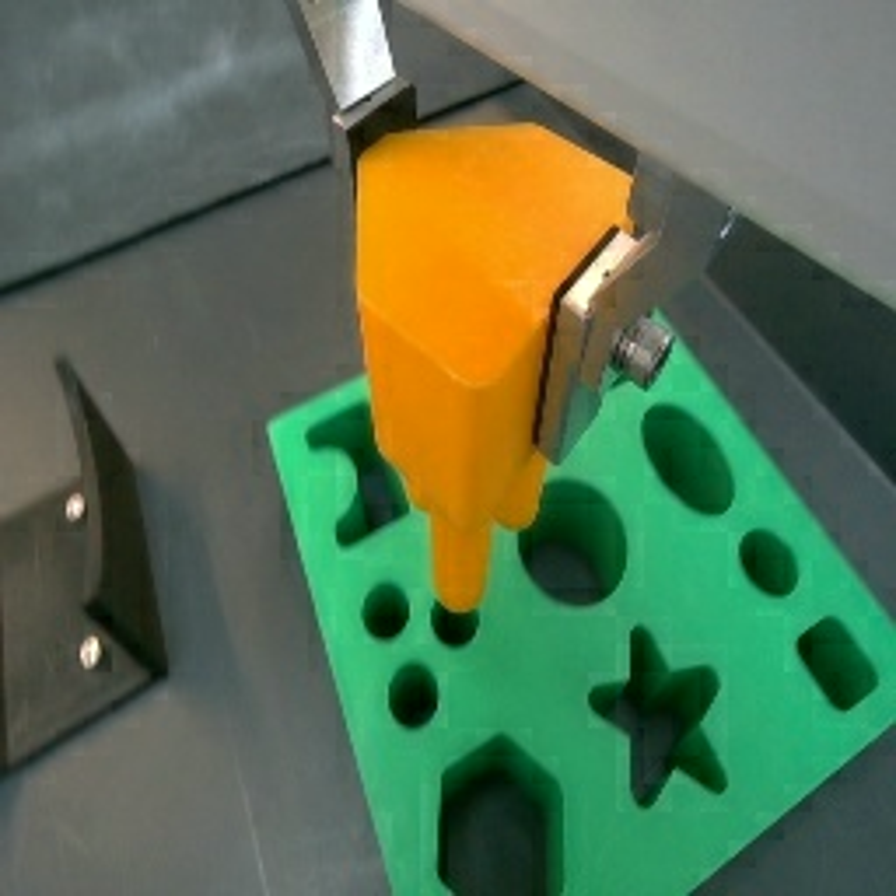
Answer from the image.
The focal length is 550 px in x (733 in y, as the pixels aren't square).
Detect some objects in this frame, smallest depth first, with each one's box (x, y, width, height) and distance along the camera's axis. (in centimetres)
1. green shape sorting board: [270, 346, 626, 550], 23.5 cm
2. black metal bracket: [0, 360, 168, 410], 30.1 cm

